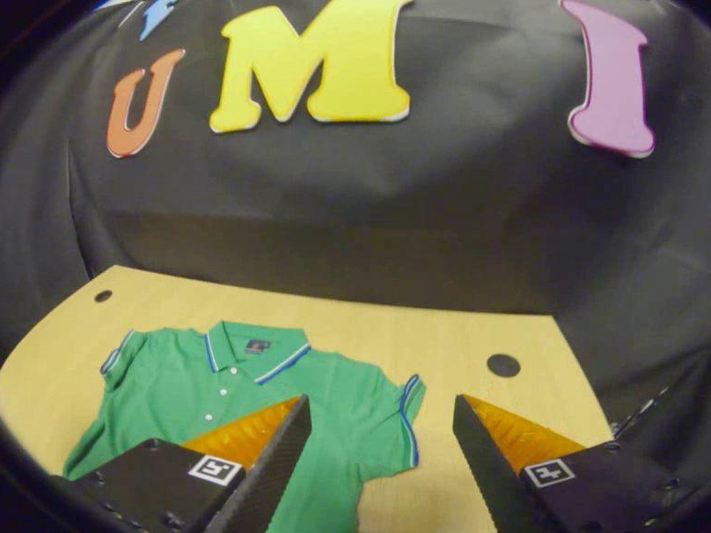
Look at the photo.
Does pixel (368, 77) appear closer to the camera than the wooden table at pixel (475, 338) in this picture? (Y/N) Y
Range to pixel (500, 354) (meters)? 0.38 meters
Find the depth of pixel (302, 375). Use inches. 14 inches
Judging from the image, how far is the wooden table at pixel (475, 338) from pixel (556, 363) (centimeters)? 14 centimeters
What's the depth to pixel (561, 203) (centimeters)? 35 centimeters
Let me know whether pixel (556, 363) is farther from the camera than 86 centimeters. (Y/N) N
